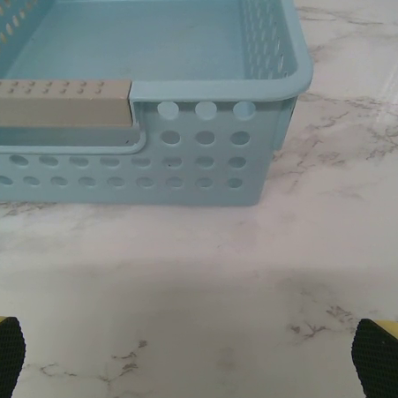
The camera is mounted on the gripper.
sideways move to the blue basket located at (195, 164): 0.003 m to the right
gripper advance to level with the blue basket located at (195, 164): 0.082 m
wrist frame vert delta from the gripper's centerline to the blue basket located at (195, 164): 0.019 m up
